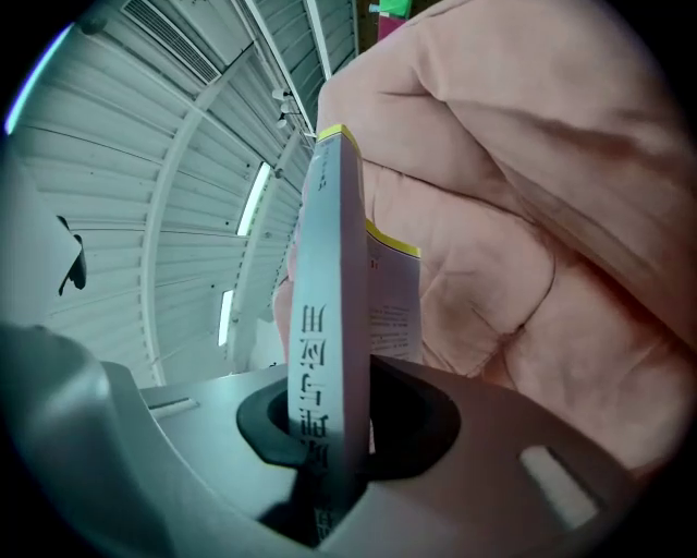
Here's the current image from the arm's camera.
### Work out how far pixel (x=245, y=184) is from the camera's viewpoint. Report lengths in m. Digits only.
2.065

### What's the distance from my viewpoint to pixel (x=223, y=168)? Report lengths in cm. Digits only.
158.8

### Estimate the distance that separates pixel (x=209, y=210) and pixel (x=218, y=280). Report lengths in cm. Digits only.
131.8

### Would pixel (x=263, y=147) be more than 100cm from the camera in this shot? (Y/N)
Y

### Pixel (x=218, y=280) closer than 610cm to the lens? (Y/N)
Y

